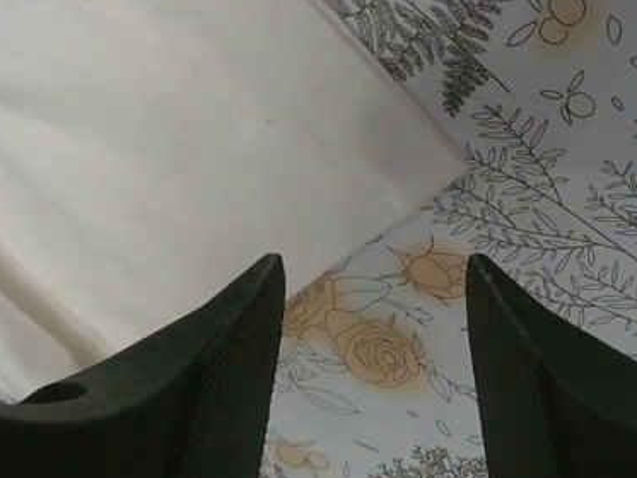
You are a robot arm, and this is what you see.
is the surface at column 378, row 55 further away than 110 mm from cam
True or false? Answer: true
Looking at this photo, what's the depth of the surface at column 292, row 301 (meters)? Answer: 0.222
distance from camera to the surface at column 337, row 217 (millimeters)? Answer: 199
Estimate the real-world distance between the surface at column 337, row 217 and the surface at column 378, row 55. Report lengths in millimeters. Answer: 52
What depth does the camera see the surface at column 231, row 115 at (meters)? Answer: 0.194
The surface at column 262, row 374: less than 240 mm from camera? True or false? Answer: true
